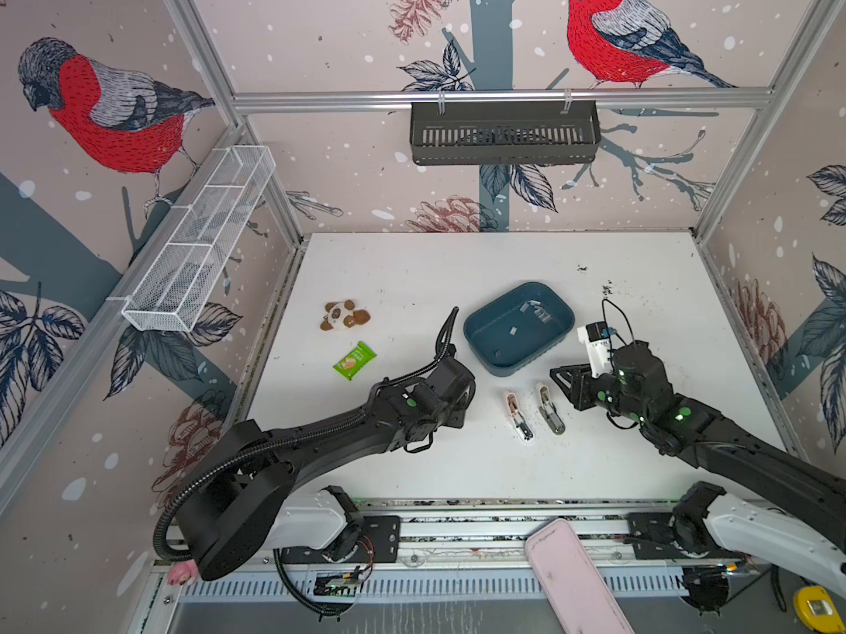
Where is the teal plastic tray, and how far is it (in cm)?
(523, 323), 104.1 cm
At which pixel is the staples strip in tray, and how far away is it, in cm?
(536, 306), 106.3 cm
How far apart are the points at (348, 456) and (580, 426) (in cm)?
52.0
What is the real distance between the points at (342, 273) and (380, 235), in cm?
16.7
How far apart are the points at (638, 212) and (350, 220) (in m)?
0.836
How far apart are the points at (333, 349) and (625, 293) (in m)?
0.742
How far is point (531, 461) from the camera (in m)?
0.843
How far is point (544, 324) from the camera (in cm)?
103.6
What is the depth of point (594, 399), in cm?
71.5
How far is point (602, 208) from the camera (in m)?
1.223
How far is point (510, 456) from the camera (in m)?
0.845
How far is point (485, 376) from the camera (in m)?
0.954
